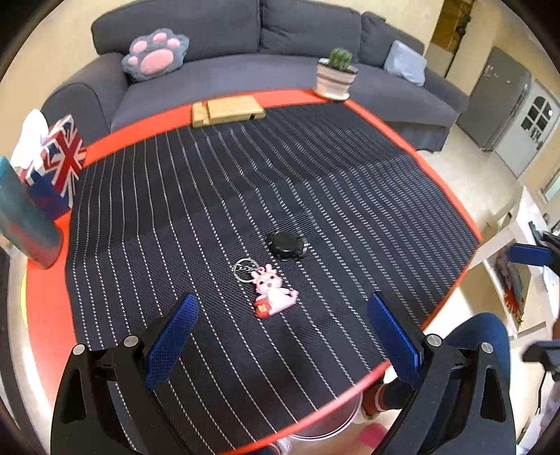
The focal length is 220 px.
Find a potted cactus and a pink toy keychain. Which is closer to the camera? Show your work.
Potted cactus: at (335, 71), depth ≈ 35.9 cm
Pink toy keychain: at (275, 297), depth ≈ 17.4 cm
Comparison: 17.4 < 35.9
Closer: pink toy keychain
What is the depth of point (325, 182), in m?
0.269
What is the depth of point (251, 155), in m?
0.283
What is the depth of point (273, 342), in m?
0.168
